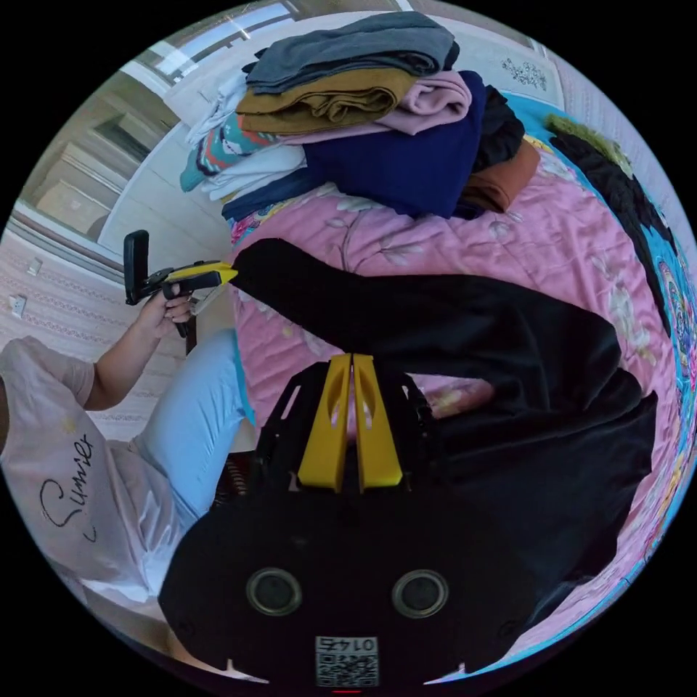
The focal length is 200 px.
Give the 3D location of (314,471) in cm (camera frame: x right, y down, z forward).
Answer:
(-1.0, 3.8, 6.1)

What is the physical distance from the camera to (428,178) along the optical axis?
0.169 m

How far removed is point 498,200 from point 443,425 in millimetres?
299

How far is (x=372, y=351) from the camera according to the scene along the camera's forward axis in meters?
0.221

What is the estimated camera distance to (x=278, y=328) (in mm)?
276

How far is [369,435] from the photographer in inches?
2.85

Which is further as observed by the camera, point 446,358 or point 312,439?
point 446,358

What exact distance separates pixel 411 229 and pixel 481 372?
0.696ft

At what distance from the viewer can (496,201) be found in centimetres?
18.2

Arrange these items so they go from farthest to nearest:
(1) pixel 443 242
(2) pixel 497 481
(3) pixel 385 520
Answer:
1. (1) pixel 443 242
2. (2) pixel 497 481
3. (3) pixel 385 520

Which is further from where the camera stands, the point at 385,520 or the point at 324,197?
the point at 324,197

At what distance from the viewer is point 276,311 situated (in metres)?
0.283

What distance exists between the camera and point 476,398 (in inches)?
7.32

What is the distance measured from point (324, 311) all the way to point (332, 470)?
0.702 feet

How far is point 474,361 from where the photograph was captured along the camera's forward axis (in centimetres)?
18.7

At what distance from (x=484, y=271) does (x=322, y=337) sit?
0.721ft

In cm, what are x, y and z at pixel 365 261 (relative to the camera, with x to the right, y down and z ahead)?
(2.8, -12.3, 25.2)

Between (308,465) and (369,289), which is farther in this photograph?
(369,289)

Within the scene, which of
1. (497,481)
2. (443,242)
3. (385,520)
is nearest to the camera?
(385,520)

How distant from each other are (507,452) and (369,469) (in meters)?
0.197

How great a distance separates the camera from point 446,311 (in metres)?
0.201

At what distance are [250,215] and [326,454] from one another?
0.579 metres

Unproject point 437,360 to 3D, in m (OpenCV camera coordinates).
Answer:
(0.097, 0.006, 0.201)
